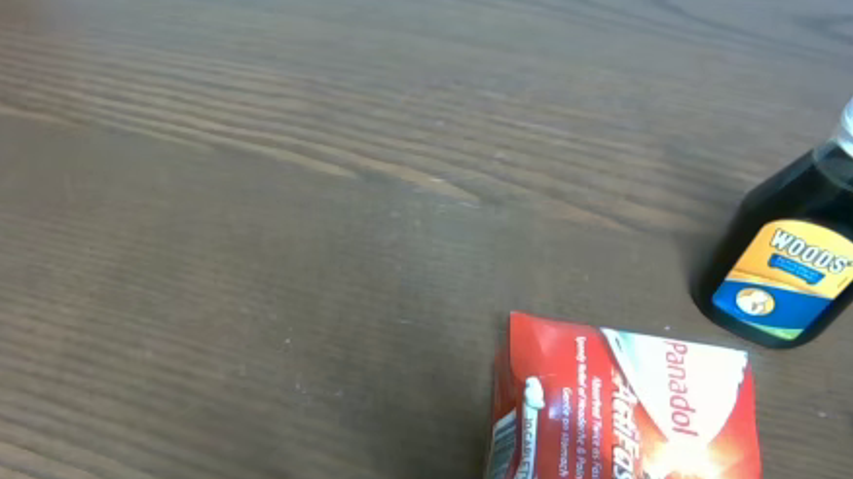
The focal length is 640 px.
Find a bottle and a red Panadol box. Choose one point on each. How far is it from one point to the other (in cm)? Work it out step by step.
Bottle: pixel (805, 250), depth: about 22.1 cm
Red Panadol box: pixel (624, 450), depth: about 19.4 cm
Difference across the image: about 9.8 cm
Depth difference = 22.1 - 19.4 = 2.7 cm
Total distance = sqrt(difference across the image^2 + depth difference^2) = sqrt(9.8^2 + 2.7^2) = 10.2 cm
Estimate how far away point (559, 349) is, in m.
0.216
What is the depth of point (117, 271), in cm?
27.2
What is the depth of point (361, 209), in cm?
30.1
